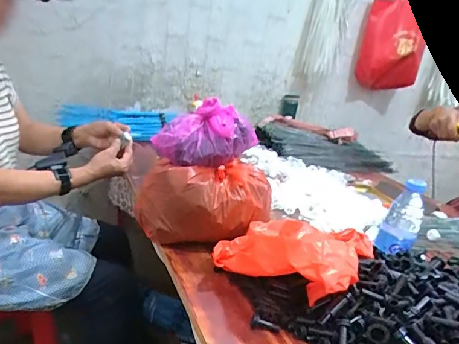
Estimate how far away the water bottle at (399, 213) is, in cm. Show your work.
Endpoints: (416, 179), (390, 254)
Real size ≈ 14.5 cm
Size in the image = √((416 - 390)² + (254 - 179)²) = 79 px
Focal length ≈ 390 px
Depth = focal length × real size / size in the image = 390 × 14.5 / 79 = 71.6 cm
